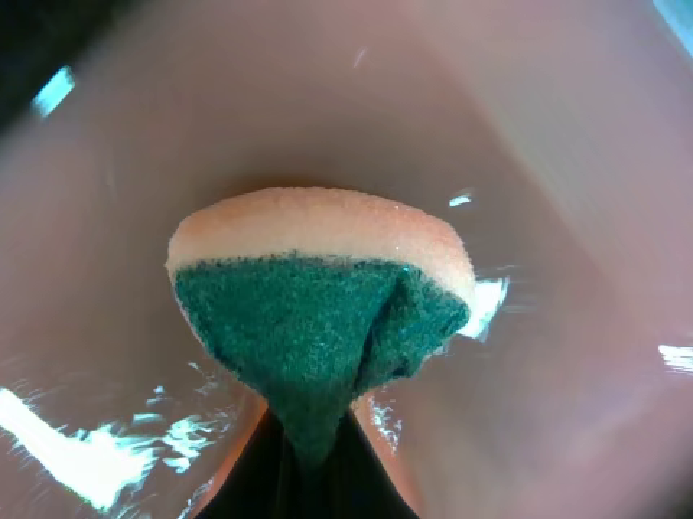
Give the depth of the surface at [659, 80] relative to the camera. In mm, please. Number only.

109

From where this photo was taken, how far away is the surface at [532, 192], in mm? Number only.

108

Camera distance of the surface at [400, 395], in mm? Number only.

109

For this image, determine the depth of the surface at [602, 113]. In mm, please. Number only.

108

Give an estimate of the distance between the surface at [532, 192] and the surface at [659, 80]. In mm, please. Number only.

37

